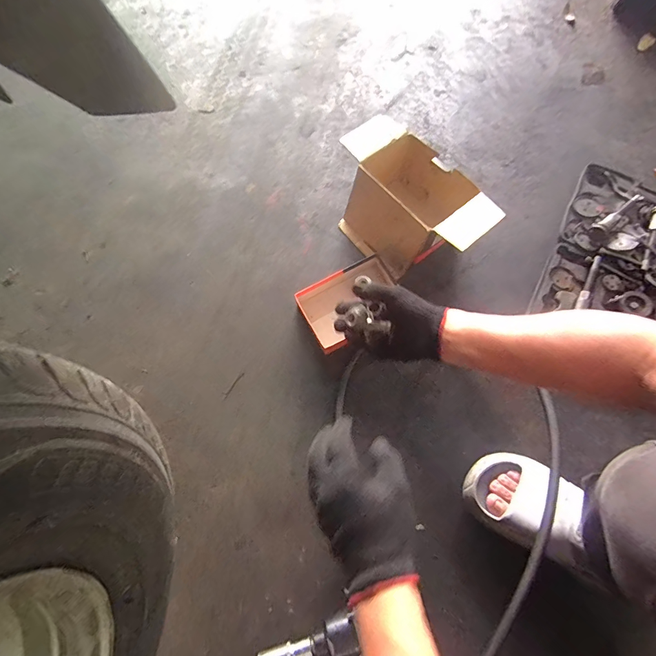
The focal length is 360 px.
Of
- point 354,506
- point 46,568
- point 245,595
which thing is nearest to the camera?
point 46,568

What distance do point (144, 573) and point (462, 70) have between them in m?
1.196

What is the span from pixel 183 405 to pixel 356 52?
38.71 inches

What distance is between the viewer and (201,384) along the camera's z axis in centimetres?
67.5

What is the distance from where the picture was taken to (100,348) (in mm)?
714

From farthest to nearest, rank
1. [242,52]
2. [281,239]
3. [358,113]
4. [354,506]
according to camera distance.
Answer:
1. [242,52]
2. [358,113]
3. [281,239]
4. [354,506]

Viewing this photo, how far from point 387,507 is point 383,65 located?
1.066m

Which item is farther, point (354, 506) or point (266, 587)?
point (266, 587)

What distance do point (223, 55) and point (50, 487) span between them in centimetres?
114.2

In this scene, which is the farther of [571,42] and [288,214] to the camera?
[571,42]

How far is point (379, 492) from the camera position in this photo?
35.7cm

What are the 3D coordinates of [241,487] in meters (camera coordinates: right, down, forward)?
(-0.151, 0.276, 0.627)

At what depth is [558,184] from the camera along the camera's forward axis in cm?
79.3

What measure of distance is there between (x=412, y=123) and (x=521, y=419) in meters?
0.709

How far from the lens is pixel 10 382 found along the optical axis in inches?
7.25

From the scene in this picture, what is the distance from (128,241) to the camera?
0.770 m

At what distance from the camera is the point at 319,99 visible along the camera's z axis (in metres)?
0.900

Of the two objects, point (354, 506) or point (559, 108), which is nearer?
point (354, 506)

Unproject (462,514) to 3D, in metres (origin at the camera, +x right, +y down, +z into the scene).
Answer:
(0.231, 0.321, 0.620)

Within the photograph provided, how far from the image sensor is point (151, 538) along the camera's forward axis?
1.071ft

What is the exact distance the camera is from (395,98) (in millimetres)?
891

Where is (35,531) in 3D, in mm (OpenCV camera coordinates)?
(-160, 111, 197)

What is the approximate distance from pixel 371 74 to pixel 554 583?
3.855ft
